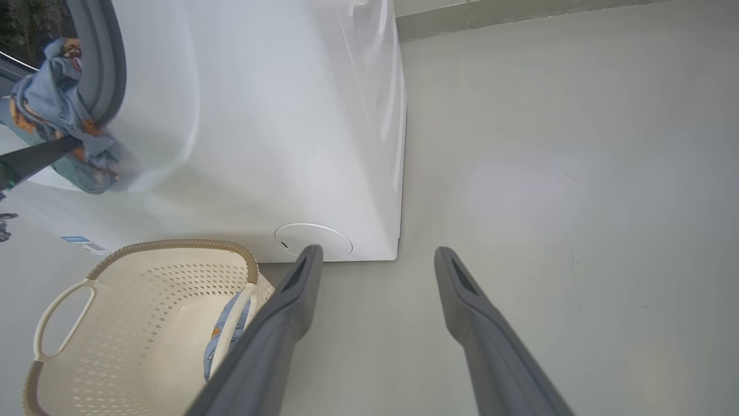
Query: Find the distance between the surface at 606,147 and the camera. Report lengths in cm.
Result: 45.9 cm
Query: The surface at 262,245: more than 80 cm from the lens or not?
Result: no
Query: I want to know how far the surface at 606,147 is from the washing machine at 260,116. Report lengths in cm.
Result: 53.5 cm
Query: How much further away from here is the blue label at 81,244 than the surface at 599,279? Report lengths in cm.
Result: 13.7 cm
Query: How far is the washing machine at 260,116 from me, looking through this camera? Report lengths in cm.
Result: 22.1 cm
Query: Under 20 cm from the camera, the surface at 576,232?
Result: no
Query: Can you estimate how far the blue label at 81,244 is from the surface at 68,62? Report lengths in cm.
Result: 39.8 cm
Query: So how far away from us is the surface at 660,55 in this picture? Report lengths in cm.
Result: 56.8 cm
